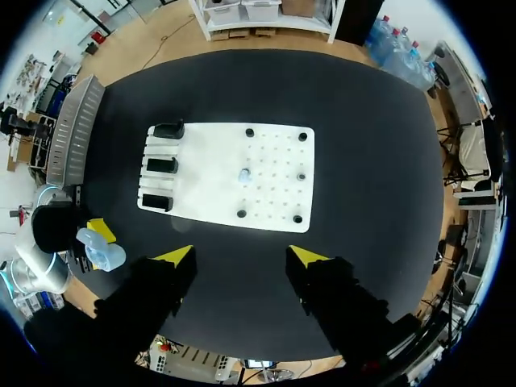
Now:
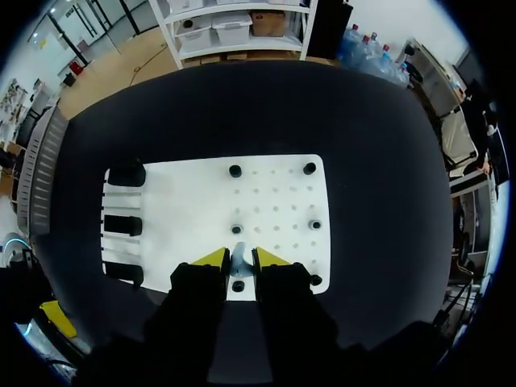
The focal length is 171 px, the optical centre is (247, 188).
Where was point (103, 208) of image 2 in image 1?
[145, 155]
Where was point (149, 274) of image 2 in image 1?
[177, 204]
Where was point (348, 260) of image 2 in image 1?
[327, 212]
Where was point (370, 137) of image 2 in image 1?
[361, 121]
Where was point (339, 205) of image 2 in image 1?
[323, 167]
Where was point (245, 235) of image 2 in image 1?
[251, 177]
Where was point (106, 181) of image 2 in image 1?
[149, 135]
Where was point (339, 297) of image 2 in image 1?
[317, 241]
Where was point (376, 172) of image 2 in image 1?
[361, 150]
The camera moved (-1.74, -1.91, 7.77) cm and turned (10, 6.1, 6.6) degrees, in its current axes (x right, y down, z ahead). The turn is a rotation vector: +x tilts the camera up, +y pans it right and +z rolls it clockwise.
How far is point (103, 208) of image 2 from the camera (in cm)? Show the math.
Match in image 1: (145, 155)
Lens distortion: too large to triangulate
Depth ≈ 17.9 cm
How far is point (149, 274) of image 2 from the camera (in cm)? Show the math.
Match in image 1: (177, 204)
Lens distortion: too large to triangulate
Depth ≈ 16.1 cm
